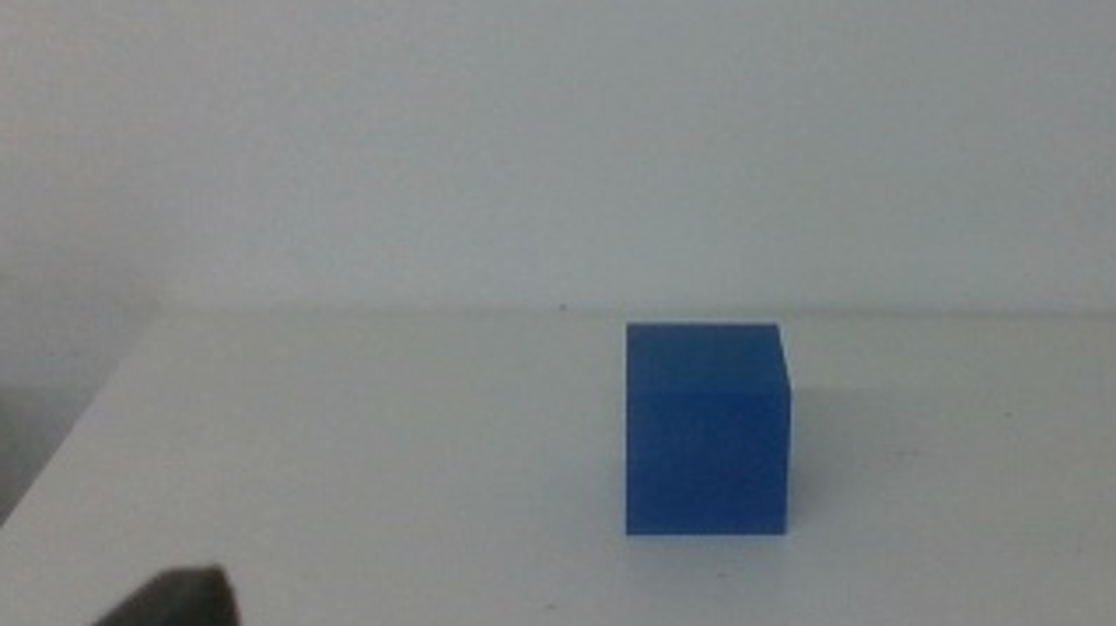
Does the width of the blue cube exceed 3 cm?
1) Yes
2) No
1
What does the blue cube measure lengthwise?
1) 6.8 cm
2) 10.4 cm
1
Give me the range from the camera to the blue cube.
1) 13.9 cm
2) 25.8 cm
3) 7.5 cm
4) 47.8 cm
4
